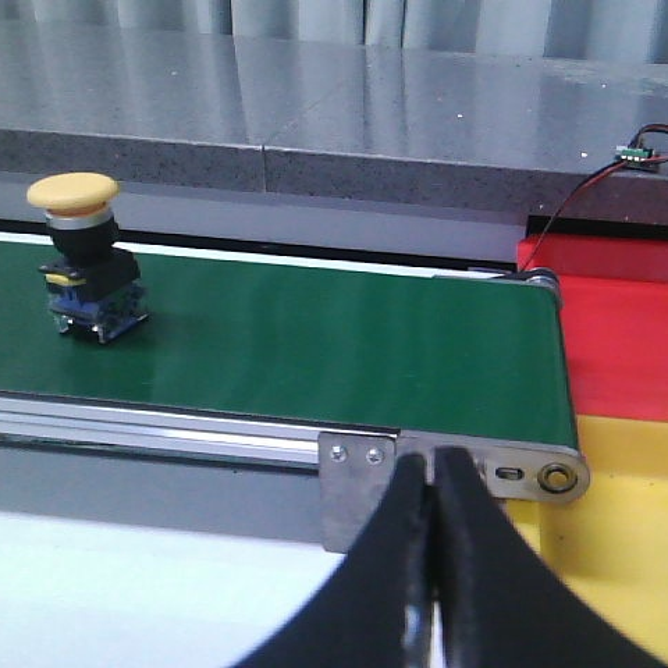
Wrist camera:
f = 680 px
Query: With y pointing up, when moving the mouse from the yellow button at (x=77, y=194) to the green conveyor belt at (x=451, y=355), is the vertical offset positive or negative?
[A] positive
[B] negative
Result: [B] negative
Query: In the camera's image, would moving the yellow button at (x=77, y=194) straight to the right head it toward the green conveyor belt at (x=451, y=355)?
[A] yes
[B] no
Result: [A] yes
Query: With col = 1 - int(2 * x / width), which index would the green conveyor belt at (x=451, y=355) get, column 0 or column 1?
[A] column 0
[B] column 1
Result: [A] column 0
